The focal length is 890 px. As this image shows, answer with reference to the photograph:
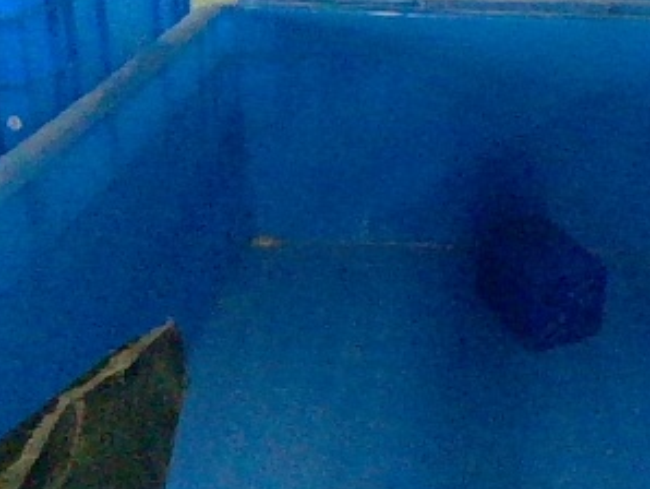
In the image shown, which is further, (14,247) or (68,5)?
(68,5)

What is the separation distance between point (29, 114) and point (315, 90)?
24.5cm

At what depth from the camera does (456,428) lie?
1.414 ft

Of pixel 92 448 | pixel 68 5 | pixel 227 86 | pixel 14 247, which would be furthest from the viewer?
pixel 68 5

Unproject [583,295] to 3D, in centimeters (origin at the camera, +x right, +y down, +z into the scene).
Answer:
(14.0, 2.8, 46.4)

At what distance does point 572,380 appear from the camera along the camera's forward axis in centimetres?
45.3

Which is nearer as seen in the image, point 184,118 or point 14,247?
point 14,247

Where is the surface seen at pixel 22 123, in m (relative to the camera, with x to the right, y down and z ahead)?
(-0.217, -0.090, 0.678)

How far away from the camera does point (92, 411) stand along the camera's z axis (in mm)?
89

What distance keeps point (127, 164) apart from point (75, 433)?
309 mm

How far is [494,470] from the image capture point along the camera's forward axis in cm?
40.7

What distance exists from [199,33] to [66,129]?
0.161 m

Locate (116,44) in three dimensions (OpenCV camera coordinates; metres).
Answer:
(-0.182, -0.179, 0.808)

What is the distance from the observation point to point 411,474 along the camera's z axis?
40.9 centimetres

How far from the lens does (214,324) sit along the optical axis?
0.515 metres

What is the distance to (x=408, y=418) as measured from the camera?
1.441 feet

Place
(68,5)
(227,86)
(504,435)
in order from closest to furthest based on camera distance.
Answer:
1. (504,435)
2. (227,86)
3. (68,5)

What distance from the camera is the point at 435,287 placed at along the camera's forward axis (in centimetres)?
53.5

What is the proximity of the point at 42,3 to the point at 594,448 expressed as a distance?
0.498 meters

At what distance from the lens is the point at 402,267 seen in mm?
557

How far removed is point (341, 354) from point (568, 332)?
124mm

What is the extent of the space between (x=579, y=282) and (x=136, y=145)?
0.235 meters
